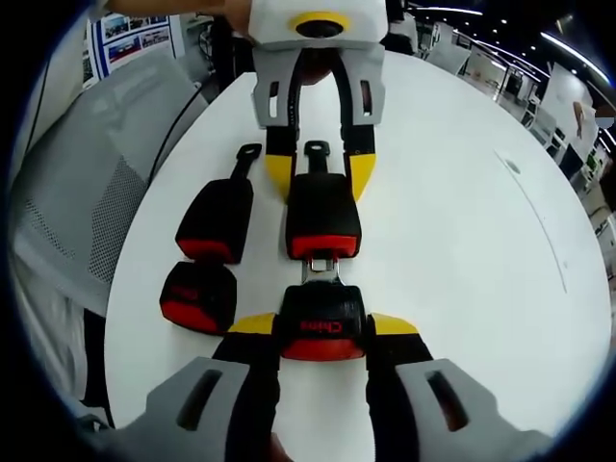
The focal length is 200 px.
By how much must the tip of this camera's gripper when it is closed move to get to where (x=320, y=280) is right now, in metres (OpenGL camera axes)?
(0.001, 0.029, -0.007)

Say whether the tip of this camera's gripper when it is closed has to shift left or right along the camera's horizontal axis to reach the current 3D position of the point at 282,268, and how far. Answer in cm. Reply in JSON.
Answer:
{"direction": "left", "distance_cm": 2.8}

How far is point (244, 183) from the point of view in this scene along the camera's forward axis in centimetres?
16.1

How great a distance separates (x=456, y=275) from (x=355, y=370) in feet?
0.395

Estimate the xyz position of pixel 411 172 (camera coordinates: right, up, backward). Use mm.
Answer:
(111, 67, -207)

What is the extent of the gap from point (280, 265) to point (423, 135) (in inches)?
10.68

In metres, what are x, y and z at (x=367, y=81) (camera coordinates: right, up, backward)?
(0.037, 0.103, -0.109)

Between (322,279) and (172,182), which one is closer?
(322,279)

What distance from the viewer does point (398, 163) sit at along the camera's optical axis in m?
0.214

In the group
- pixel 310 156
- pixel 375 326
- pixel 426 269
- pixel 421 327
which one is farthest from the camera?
pixel 310 156

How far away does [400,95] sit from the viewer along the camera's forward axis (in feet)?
1.059

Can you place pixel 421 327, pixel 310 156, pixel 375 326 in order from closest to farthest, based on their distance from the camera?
1. pixel 375 326
2. pixel 421 327
3. pixel 310 156

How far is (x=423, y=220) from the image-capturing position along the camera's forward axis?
6.94 inches

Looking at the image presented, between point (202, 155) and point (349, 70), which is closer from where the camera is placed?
point (349, 70)

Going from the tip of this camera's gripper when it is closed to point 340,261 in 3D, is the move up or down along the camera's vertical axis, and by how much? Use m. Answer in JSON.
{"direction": "up", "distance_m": 0.039}

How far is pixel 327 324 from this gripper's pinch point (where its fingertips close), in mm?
21

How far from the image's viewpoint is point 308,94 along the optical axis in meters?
0.319

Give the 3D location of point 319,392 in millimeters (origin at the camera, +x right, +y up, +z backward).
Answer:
(3, -105, -103)

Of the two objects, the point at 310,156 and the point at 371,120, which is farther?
the point at 310,156

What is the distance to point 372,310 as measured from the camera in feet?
0.445

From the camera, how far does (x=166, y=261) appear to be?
152 millimetres

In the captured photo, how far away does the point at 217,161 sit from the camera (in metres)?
0.227

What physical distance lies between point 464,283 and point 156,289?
27.7 cm

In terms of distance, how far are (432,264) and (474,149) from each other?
0.247 metres

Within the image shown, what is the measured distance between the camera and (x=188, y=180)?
0.210 metres

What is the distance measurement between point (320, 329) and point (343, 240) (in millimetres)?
57

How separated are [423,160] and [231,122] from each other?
0.953 feet
